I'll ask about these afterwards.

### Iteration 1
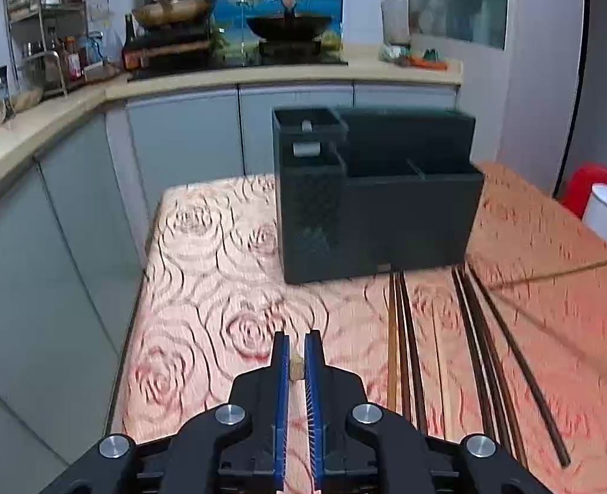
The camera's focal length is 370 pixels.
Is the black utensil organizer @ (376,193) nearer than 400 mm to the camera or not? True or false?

true

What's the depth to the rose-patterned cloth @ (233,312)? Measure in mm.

344 mm

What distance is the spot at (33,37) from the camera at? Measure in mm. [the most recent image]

900 mm


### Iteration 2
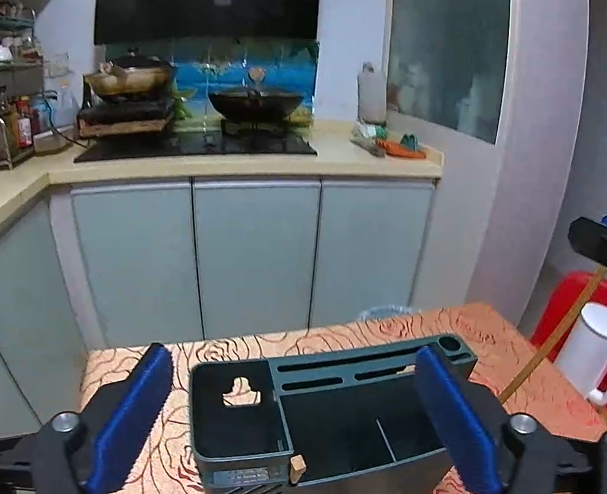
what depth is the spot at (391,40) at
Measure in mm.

1365 mm

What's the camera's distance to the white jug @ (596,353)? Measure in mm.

584 mm

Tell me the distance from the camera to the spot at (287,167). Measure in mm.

1004 mm

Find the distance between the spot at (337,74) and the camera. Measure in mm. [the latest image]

1432 mm

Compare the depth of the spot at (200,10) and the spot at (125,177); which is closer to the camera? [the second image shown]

the spot at (125,177)

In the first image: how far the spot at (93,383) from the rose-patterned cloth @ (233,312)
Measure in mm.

733 mm

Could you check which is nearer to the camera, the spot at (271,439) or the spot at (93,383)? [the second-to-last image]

the spot at (271,439)

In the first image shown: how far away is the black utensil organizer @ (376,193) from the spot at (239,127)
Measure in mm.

903 mm

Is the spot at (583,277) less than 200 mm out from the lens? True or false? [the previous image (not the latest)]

false

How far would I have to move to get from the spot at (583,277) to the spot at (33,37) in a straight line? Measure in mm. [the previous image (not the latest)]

1657 mm

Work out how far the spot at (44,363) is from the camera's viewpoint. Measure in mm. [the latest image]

787 mm

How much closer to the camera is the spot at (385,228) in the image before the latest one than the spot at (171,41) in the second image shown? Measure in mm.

874 mm

